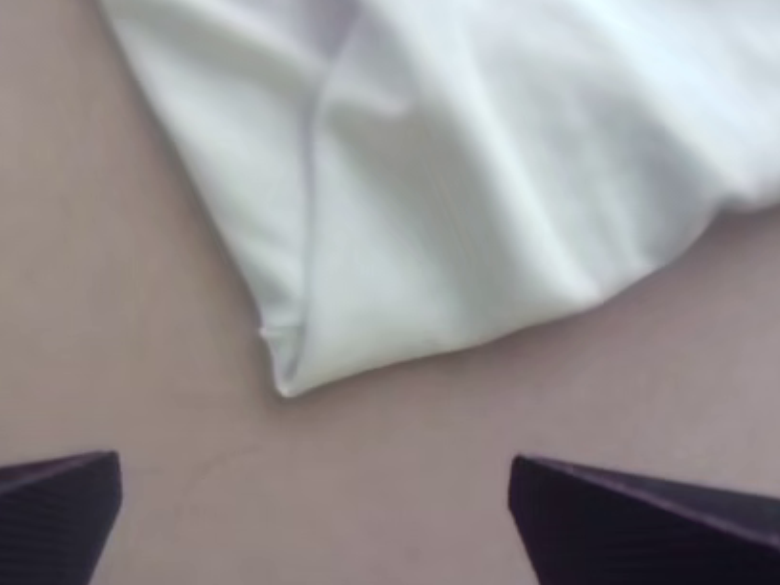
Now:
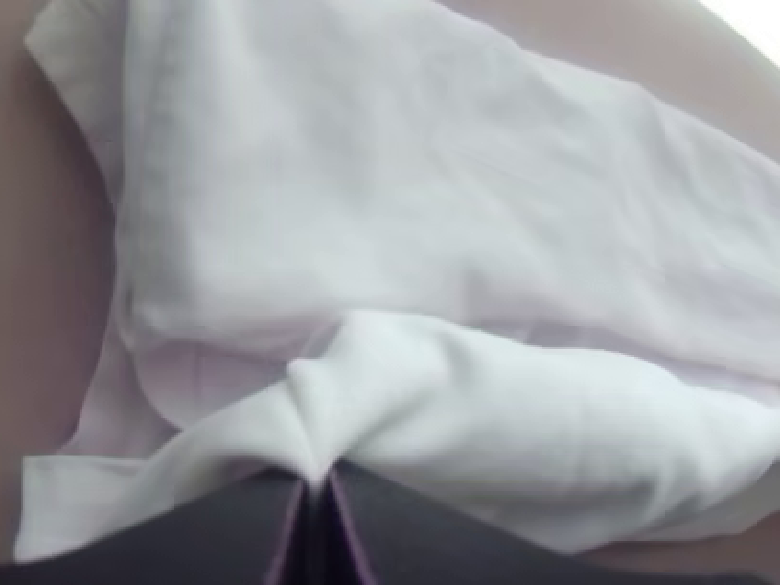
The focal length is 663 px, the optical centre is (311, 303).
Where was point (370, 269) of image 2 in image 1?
out of view
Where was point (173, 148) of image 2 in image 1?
out of view
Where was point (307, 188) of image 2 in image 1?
out of view
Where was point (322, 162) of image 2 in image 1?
out of view
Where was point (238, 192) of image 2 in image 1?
out of view
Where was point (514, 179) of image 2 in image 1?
out of view
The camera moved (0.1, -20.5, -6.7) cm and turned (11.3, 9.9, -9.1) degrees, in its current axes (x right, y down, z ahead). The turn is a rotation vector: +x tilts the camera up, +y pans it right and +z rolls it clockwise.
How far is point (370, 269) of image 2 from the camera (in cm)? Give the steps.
In image 1: out of view, so can't triangulate
Depth ≈ 19.0 cm
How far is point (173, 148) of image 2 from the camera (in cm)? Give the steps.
In image 1: out of view, so can't triangulate
Depth ≈ 15.8 cm
